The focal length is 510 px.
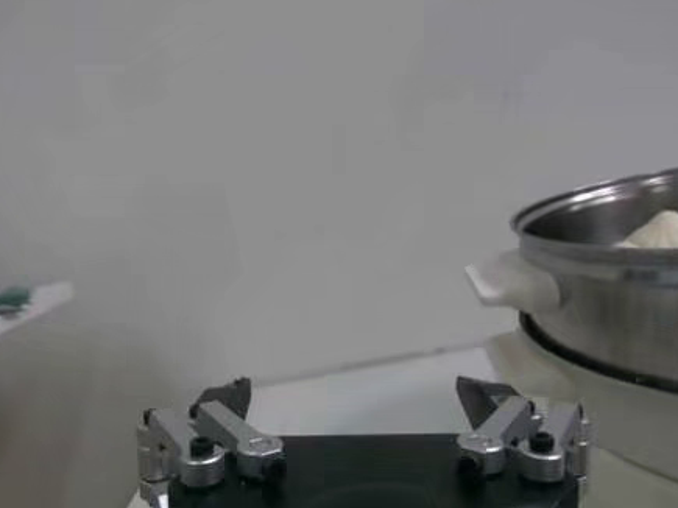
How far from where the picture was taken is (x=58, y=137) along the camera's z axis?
0.666 m

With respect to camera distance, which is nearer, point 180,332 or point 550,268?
point 550,268

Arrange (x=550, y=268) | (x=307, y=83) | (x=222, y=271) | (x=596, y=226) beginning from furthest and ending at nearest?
(x=222, y=271), (x=307, y=83), (x=596, y=226), (x=550, y=268)

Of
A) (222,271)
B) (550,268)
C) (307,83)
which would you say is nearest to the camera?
(550,268)

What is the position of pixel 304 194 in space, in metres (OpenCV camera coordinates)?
(-0.046, -0.078, 0.676)

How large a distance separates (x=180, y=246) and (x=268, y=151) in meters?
0.178

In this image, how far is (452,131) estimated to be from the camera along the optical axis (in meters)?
0.656

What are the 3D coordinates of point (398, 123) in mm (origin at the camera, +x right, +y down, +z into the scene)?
(74, -164, 655)

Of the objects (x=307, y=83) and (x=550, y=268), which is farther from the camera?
(x=307, y=83)

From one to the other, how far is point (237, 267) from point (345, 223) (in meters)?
0.159

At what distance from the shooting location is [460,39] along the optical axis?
633mm

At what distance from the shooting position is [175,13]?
0.635 metres

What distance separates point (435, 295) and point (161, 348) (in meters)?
0.395

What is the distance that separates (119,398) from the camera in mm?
741

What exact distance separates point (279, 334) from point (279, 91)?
0.325 meters

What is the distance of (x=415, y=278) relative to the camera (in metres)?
0.697

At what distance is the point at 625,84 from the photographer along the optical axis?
0.641 m

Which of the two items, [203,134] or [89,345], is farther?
[89,345]

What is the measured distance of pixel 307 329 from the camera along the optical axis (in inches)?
28.13

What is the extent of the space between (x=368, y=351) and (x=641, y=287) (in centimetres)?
49.5

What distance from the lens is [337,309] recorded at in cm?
70.8

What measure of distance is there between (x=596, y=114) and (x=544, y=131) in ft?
0.216

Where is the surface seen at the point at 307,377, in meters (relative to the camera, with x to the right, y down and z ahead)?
(-0.044, 0.174, 0.716)
